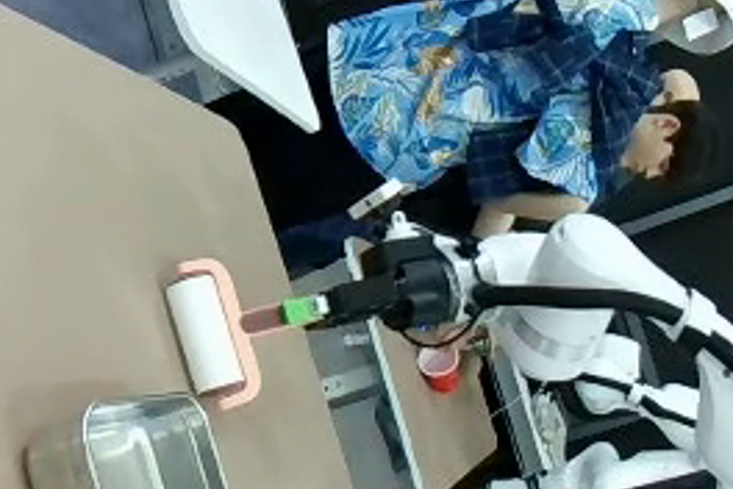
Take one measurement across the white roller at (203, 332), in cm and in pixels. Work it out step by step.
True span: about 9.9 cm
Endpoints: (187, 280), (221, 389)
Span in the image = sqrt((221 - 187)^2 + (389 - 280)^2) = 114 px
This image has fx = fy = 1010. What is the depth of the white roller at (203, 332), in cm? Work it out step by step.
Distance = focal length * true span / span in the image = 1010 * 9.9 / 114 = 87.7 cm
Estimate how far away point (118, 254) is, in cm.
83.5
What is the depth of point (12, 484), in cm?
59.5
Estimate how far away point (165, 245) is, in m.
0.935
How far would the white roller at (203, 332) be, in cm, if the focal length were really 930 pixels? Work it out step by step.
Distance = focal length * true span / span in the image = 930 * 9.9 / 114 = 80.8 cm
